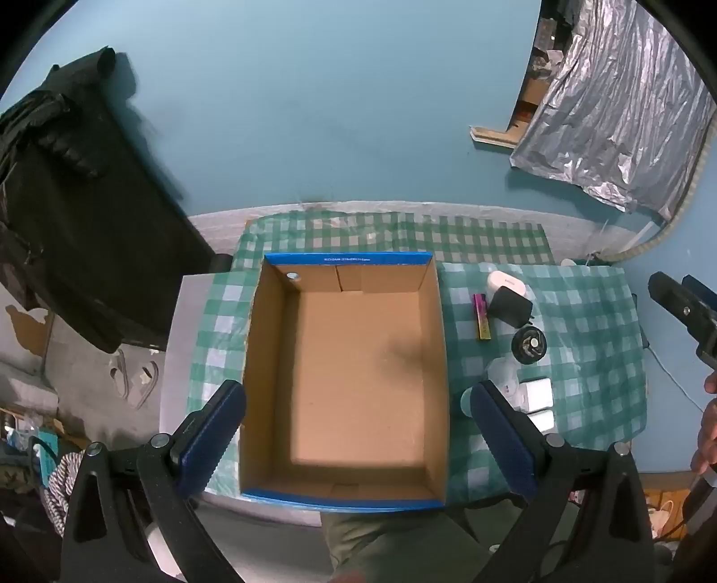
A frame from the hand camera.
- How far is the surface at (245, 145) from me, looking through this camera in cm? Answer in a sentence.
- In camera coordinates, the surface at (245, 145) has a depth of 65.6 cm.
- What's the distance from my viewpoint to the surface at (126, 244) in cm? Answer in a sentence.
- Looking through the camera, the surface at (126, 244) is about 59.6 cm away.
- how much deeper in the frame is the surface at (221, 250) than the surface at (458, 130)
(Unit: cm) Answer in a sentence.
- The front-to-back separation from the surface at (458, 130) back to the surface at (221, 250) is 54.0 cm.
- Who is nearer to the camera, the surface at (588, 270) or the surface at (472, 177)? Answer in a sentence.
- Comparing the surface at (588, 270) with the surface at (472, 177), the nearer to the camera is the surface at (588, 270).
